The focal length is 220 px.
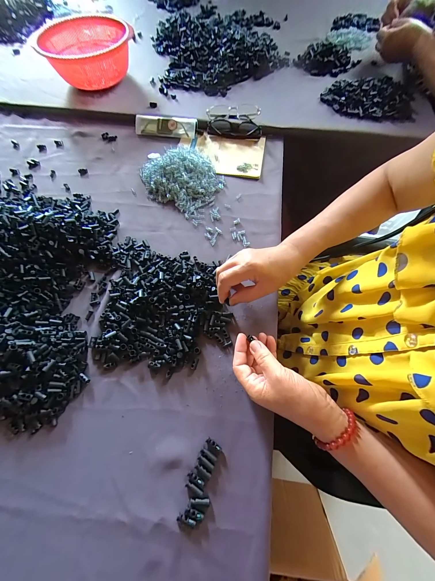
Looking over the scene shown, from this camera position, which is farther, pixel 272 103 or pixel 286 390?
pixel 272 103

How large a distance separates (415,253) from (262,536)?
36.5 cm

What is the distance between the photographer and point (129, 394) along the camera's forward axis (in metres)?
0.338

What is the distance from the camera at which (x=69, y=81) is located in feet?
1.973

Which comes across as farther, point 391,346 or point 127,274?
point 127,274

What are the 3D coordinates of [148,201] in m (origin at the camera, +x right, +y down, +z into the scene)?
(-0.151, -0.195, 0.486)

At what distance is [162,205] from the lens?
481 mm

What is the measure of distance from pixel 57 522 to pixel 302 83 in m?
1.058

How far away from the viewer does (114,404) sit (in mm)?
334

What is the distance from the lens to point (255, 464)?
0.299m

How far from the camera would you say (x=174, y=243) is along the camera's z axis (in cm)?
43.9

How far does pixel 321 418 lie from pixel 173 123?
67.6 centimetres

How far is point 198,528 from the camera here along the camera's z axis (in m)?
0.276

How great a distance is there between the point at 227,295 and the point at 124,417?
9.31 inches

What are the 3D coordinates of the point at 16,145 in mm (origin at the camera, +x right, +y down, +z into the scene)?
(-516, -373, 569)

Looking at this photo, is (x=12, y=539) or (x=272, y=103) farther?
(x=272, y=103)

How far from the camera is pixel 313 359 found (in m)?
0.370

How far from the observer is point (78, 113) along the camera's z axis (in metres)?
0.599

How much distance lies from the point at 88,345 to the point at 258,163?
52.5 cm

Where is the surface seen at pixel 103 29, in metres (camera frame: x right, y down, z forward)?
(-0.336, -0.766, 0.651)

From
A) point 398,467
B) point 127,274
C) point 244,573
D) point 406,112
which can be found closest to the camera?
point 398,467

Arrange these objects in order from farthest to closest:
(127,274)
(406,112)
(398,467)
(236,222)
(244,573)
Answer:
(406,112), (236,222), (127,274), (244,573), (398,467)

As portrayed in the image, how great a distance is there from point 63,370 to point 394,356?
0.438m
